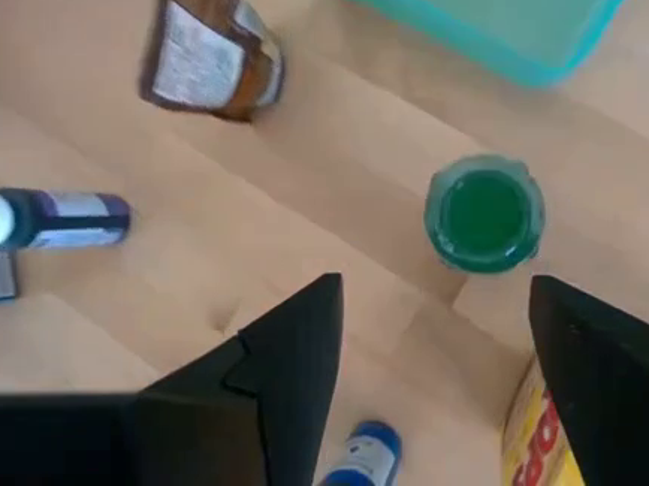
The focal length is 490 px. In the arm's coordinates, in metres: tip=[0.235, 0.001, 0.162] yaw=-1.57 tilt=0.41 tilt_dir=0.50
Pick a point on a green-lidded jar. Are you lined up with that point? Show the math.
Green-lidded jar: at (483, 217)
Going straight down, the gripper lands at: (464, 264)
Offset right in the image: about 0.007 m
Offset up in the image: about 0.017 m
Image right, in the arm's axes = (cos(yaw), sin(yaw)) = (cos(-1.57), sin(-1.57)) = (0.001, -1.000)
Image up, in the arm's axes = (-sin(yaw), cos(yaw)) = (1.000, 0.001)
Move = offset right * image right + offset up * image up = 0.007 * (0.001, -1.000) + 0.017 * (1.000, 0.001) = (0.017, -0.007) m
Goal = tip + move = (0.235, 0.001) + (0.017, -0.007) = (0.252, -0.006) m
Distance to move = sqrt(0.017^2 + (-0.007)^2) = 0.018 m
Lined up (within 0.02 m)? 0.018 < 0.02, so yes
